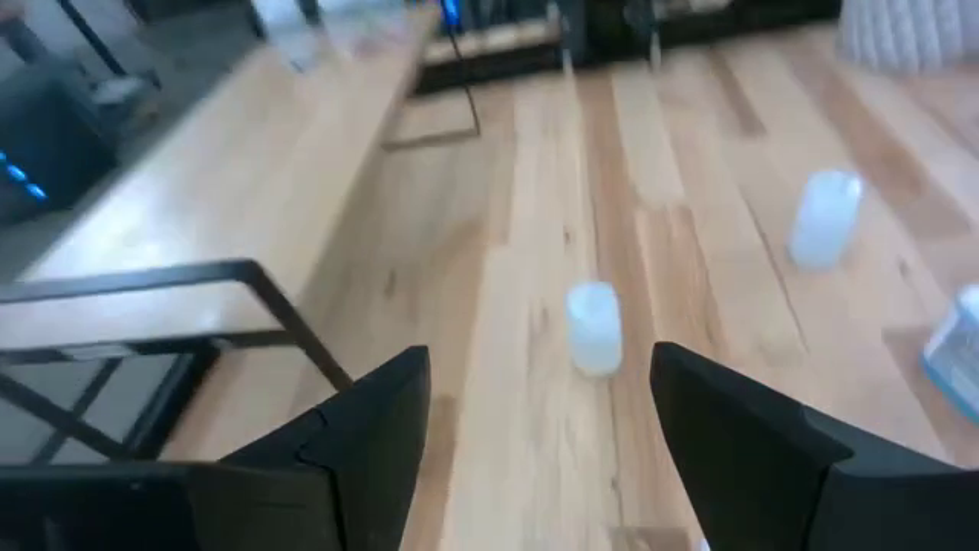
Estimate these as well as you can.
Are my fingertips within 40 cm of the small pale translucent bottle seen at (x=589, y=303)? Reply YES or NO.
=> YES
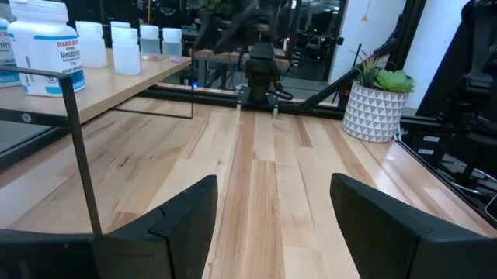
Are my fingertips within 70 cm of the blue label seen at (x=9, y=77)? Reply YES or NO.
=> YES
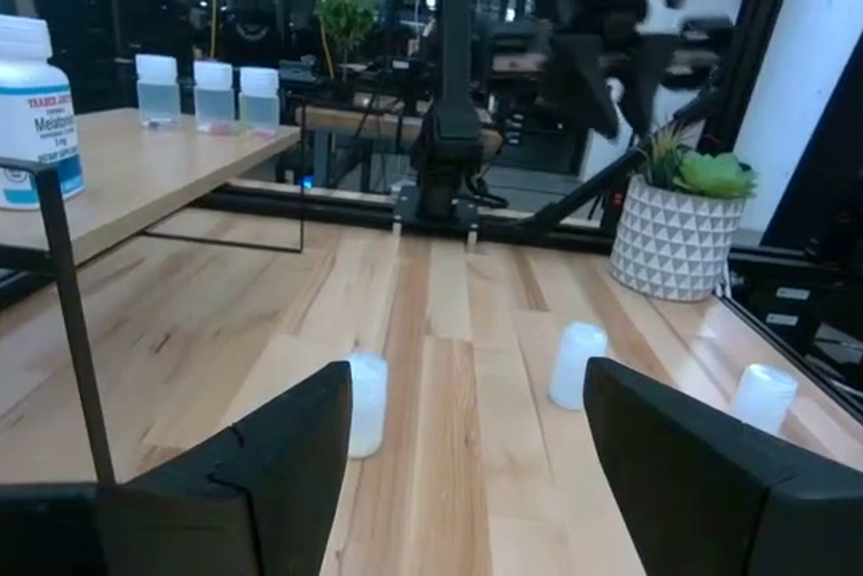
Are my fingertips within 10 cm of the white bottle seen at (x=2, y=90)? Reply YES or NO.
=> NO
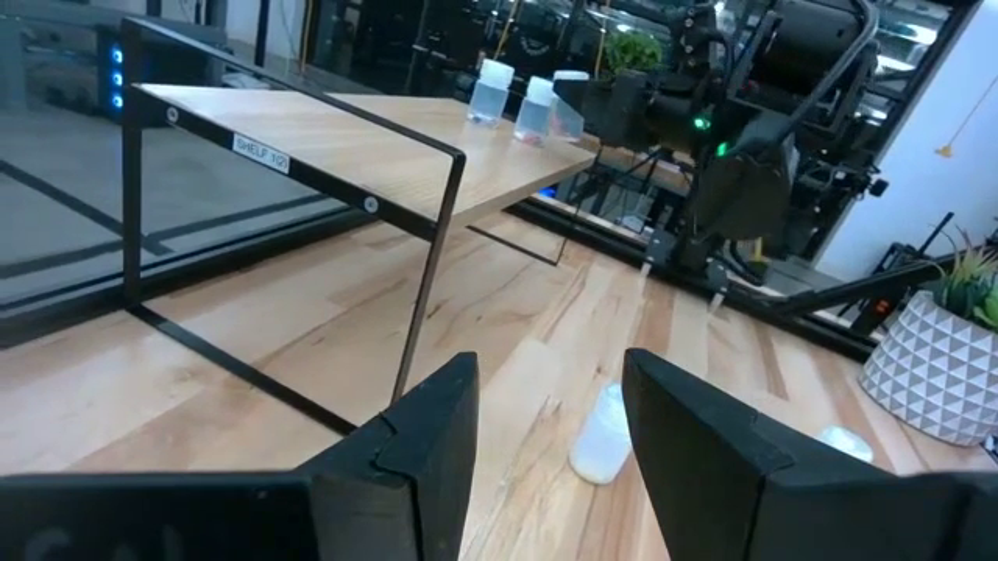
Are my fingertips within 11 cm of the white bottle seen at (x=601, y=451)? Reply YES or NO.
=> NO
